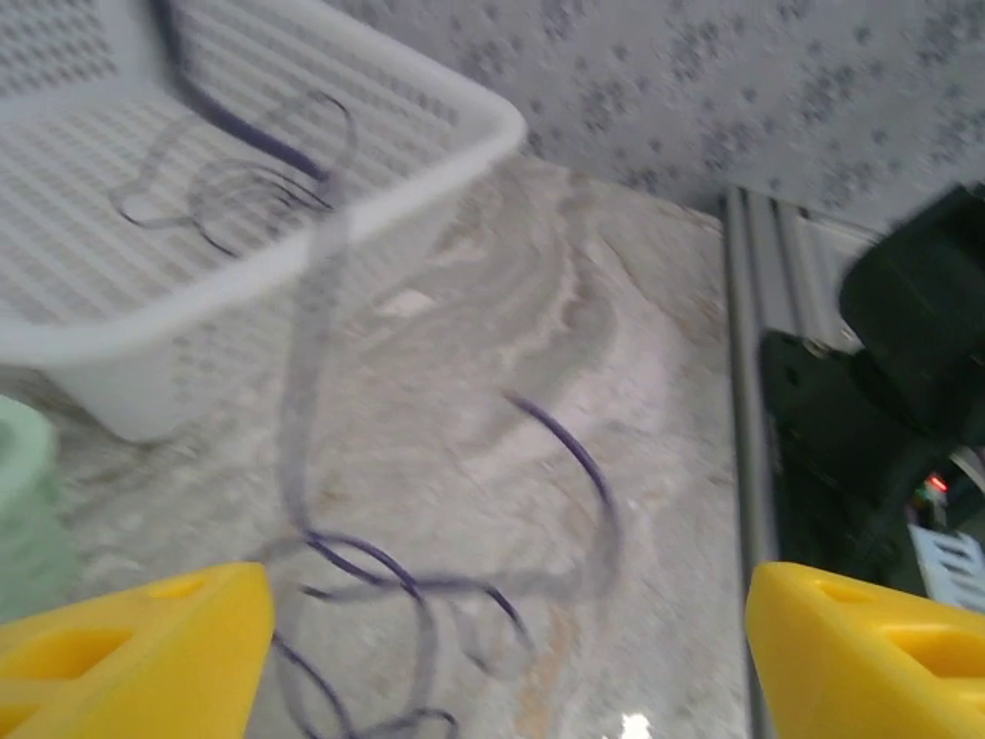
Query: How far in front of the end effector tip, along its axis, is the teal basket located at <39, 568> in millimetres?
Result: 76 millimeters
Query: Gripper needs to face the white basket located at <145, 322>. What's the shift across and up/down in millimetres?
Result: 103 millimeters left, 11 millimeters up
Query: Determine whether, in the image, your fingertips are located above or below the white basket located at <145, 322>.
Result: below
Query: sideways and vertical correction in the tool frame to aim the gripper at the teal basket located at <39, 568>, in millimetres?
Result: 151 millimeters left, 70 millimeters down
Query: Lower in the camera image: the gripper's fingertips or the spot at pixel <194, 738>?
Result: the spot at pixel <194, 738>
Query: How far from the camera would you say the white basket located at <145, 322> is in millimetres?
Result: 170 millimeters
